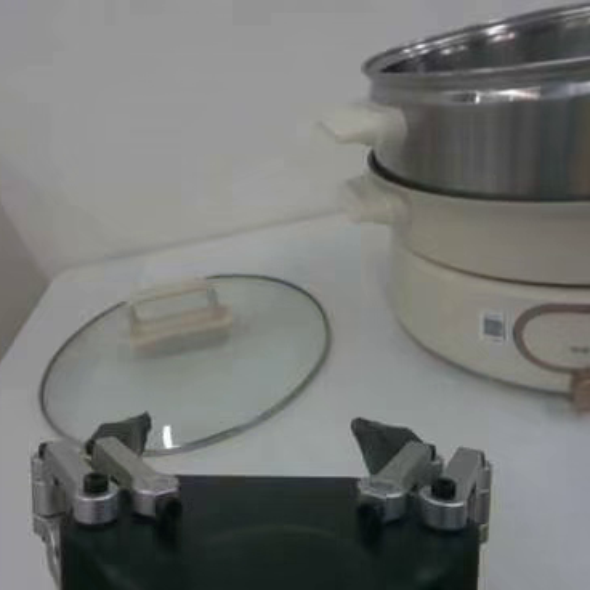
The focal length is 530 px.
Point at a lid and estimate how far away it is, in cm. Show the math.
Position in the image: (202, 355)
Edges: (41, 398), (329, 334)
Span in the image = √((329 - 41)² + (398 - 334)²) = 295 px
Real span ≈ 27.3 cm
Depth = focal length · real span / span in the image = 530 · 27.3 / 295 = 49.0 cm
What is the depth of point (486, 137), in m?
0.29
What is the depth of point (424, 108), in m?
0.31
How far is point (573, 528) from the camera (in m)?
0.28
